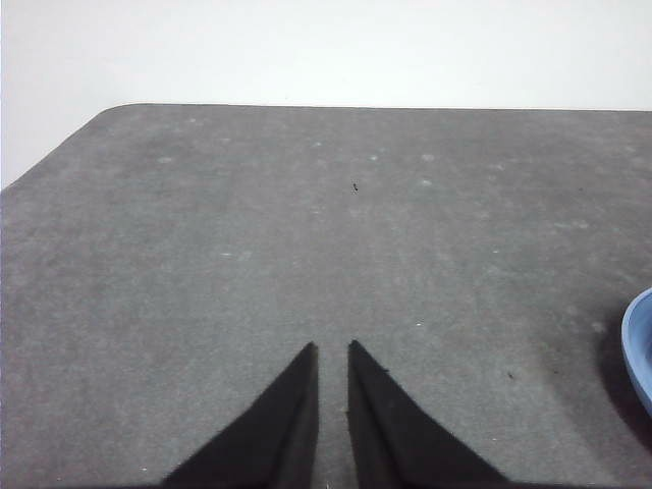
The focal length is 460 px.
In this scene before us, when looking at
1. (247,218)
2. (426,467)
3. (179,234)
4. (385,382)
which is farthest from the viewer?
(247,218)

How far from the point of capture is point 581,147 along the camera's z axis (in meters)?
0.603

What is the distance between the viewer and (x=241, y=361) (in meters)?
0.281

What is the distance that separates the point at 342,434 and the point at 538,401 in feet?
0.367

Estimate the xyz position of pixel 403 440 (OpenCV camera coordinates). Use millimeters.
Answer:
(12, 32, 76)

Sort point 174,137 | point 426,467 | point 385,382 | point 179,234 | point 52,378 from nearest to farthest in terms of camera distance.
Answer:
point 426,467 → point 385,382 → point 52,378 → point 179,234 → point 174,137

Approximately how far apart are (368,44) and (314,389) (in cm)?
67.0

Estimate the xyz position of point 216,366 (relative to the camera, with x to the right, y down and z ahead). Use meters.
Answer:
(-0.070, 0.072, 0.277)

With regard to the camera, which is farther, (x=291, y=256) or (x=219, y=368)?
(x=291, y=256)

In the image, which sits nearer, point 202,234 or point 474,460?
point 474,460

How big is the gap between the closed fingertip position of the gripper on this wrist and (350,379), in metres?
0.018

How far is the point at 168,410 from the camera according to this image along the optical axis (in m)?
0.251

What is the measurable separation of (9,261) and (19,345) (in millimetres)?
109

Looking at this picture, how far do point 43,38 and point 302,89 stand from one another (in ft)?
1.226

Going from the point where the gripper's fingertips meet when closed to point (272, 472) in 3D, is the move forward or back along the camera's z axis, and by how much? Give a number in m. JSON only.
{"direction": "back", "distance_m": 0.052}

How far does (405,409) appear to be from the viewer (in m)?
0.086

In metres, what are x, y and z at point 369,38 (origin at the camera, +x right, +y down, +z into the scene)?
(0.052, -0.304, 0.681)

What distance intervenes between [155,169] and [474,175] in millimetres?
356

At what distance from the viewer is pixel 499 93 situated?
72.9 cm

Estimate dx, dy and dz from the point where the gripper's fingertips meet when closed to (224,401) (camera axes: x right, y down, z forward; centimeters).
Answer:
(-6.1, 5.7, 13.3)

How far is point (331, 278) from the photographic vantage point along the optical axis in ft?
1.157

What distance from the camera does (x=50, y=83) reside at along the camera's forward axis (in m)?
0.693

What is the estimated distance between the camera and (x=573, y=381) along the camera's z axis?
273mm

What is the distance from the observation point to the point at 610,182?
51.1 centimetres

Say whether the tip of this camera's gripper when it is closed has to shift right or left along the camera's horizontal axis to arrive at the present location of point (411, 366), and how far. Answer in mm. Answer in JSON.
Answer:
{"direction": "right", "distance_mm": 46}

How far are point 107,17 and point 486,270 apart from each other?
62.5 cm
